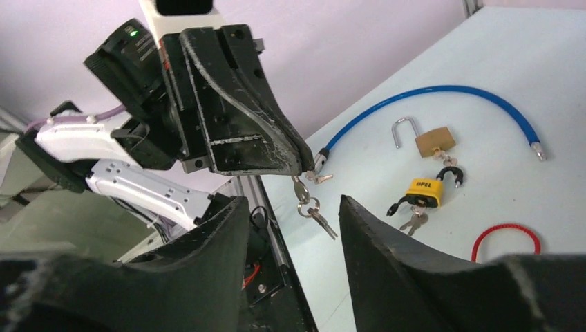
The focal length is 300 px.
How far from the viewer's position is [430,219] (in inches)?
17.01

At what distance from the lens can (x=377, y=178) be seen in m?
0.541

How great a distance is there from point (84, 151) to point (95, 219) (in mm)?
1507

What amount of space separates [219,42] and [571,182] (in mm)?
436

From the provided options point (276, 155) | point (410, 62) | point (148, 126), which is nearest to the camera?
point (276, 155)

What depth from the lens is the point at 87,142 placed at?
14.98 inches

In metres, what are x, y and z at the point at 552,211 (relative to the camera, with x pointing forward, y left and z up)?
(0.352, -0.308, -0.054)

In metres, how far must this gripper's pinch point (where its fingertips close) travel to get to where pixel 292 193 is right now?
0.500

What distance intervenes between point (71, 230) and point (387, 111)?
1.805 m

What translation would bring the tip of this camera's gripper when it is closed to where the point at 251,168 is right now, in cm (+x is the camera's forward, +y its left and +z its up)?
(4.8, 2.9, 1.6)

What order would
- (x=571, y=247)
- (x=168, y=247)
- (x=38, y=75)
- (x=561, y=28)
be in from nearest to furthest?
(x=168, y=247), (x=571, y=247), (x=561, y=28), (x=38, y=75)

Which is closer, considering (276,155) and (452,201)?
(276,155)

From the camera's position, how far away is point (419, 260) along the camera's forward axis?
0.232ft

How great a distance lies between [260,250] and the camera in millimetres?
544

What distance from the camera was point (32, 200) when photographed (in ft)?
2.254

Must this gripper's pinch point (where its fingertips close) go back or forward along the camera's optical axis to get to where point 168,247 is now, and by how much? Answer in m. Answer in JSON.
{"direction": "back", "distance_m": 0.067}

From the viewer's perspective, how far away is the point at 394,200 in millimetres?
488

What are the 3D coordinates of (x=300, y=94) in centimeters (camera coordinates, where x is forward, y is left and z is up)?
(76.4, -1.4, 18.7)

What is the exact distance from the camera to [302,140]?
6.62 inches

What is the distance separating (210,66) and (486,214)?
392 millimetres

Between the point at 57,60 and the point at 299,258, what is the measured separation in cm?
61.2

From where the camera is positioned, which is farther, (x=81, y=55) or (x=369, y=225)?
(x=81, y=55)

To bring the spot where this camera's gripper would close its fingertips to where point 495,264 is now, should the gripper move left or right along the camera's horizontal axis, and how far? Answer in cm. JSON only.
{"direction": "right", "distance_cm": 2.6}

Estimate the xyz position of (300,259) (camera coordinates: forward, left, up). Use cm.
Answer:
(51.4, -1.0, -15.8)

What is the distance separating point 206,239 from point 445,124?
550 millimetres

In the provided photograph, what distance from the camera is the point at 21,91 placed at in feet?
1.958

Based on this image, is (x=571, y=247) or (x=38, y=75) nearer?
(x=571, y=247)
